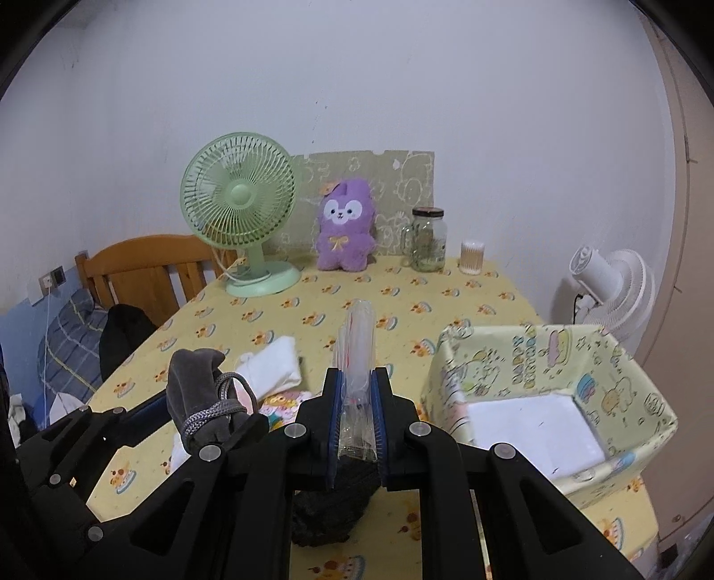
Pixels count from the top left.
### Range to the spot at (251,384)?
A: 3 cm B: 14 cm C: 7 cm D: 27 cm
D

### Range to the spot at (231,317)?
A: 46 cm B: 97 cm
A

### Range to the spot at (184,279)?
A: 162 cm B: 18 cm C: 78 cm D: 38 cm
C

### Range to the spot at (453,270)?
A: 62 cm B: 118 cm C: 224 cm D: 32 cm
A

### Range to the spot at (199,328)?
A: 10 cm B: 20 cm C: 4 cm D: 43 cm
D

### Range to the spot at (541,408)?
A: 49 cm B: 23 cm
B

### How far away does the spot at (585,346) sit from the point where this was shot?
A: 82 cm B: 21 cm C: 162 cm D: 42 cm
B

